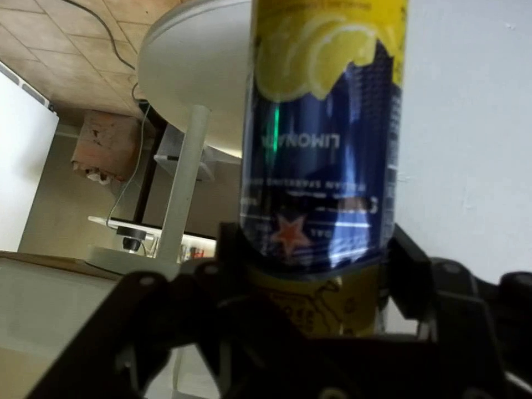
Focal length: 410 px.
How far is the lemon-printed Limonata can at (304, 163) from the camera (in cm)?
13.7
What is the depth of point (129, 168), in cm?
265.1
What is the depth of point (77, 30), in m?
1.841
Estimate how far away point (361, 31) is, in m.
0.122
